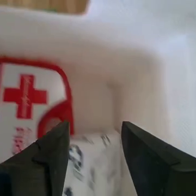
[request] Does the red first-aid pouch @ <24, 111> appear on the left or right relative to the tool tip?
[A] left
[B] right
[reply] [A] left
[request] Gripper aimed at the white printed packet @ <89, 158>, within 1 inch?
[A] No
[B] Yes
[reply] [A] No
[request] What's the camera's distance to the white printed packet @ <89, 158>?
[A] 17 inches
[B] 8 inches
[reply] [B] 8 inches
